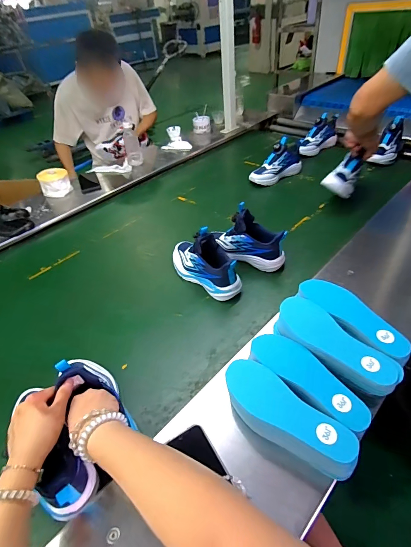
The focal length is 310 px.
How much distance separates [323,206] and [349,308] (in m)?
0.493

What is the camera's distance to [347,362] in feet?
1.637

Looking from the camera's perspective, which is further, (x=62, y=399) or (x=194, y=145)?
(x=194, y=145)

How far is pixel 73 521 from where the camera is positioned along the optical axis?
43.5cm

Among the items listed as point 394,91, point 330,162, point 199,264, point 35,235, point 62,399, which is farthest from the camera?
point 330,162

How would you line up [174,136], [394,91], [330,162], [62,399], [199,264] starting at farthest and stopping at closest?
1. [174,136]
2. [330,162]
3. [199,264]
4. [394,91]
5. [62,399]

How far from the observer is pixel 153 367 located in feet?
2.119

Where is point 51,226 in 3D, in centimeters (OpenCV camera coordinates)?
(-50.6, -15.4, 102.9)

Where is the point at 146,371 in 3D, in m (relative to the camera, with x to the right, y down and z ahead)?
(-0.120, 0.201, 0.639)

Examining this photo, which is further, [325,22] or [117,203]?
[325,22]

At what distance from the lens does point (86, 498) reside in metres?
0.455

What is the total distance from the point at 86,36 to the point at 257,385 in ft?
4.811

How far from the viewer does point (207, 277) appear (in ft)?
2.434

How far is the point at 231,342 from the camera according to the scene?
25.54 inches

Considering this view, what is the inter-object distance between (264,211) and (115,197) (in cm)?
53.4

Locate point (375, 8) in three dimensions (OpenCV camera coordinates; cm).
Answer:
(74.8, -116.9, 137.4)

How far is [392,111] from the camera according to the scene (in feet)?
4.049

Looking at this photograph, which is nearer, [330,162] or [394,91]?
[394,91]

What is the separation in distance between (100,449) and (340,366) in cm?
37.1

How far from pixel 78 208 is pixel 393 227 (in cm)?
103.4

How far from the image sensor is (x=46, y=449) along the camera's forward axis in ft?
1.338

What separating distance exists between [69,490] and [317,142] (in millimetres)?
1308

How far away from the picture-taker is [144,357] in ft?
2.196
